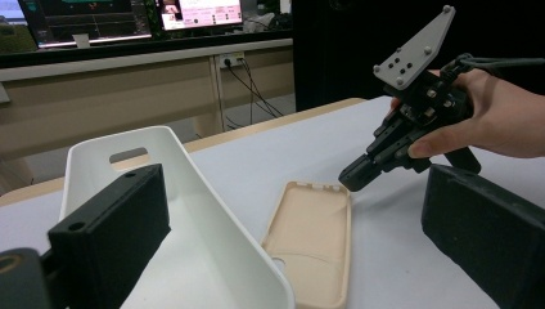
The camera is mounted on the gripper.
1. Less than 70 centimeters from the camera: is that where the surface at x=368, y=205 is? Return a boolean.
True
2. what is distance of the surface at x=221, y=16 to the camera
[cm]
197.7 centimeters
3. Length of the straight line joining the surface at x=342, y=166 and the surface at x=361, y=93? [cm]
115.1 centimeters
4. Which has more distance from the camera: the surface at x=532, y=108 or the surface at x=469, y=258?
The surface at x=532, y=108
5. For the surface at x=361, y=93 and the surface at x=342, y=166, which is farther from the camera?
The surface at x=361, y=93
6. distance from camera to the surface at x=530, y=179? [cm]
36.1 centimeters
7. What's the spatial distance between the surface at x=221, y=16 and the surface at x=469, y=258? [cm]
219.8 centimeters
